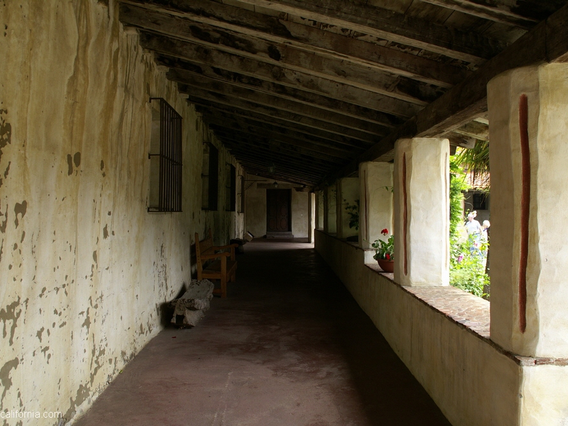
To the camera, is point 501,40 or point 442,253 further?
point 442,253

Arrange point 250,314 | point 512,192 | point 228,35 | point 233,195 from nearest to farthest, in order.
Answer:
point 512,192
point 228,35
point 250,314
point 233,195

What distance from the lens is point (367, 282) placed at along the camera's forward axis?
5.22m

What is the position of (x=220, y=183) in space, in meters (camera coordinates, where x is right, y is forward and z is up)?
(-1.40, 8.94, 0.65)

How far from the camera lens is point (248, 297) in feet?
20.3

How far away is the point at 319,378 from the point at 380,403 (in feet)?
1.84

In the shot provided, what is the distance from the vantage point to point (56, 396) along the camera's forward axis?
2327mm

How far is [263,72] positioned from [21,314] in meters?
2.86

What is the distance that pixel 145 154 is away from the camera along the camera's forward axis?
3.93 meters

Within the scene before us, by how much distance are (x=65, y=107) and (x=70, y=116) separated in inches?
2.5

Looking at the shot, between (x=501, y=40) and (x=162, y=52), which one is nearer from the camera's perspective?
(x=501, y=40)

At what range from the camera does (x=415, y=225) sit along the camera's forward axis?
12.3 ft

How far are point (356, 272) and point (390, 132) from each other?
2.37 metres

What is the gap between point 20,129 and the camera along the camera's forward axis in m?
1.99

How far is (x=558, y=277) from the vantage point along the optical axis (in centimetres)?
190

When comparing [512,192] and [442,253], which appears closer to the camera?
[512,192]

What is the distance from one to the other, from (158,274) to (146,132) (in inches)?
61.3

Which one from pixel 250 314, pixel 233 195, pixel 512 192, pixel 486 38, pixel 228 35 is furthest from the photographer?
pixel 233 195

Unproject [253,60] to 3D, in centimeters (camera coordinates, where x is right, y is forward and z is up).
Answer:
(-30, 389, 146)

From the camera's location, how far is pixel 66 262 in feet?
8.08

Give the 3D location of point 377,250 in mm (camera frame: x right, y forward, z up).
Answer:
(1121, 4932, -447)

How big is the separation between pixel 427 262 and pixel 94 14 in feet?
10.9

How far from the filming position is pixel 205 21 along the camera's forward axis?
2984 mm
